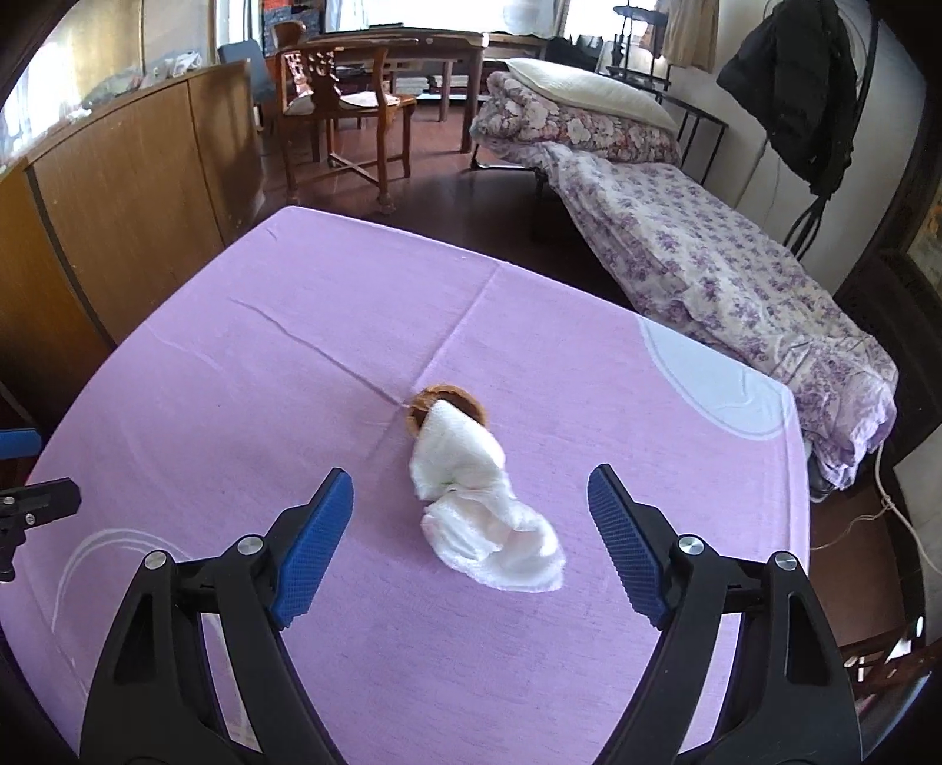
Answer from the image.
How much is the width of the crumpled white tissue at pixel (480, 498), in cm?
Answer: Roughly 3.7 centimeters
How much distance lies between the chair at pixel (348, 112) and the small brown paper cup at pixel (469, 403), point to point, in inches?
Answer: Roughly 49.4 inches
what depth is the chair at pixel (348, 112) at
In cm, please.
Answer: Roughly 92.6 centimeters
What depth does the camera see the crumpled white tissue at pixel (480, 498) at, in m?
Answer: Roughly 0.126 meters
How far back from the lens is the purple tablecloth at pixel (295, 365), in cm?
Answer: Roughly 18.1 centimeters
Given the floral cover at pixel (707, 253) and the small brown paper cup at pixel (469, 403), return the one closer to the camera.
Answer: The small brown paper cup
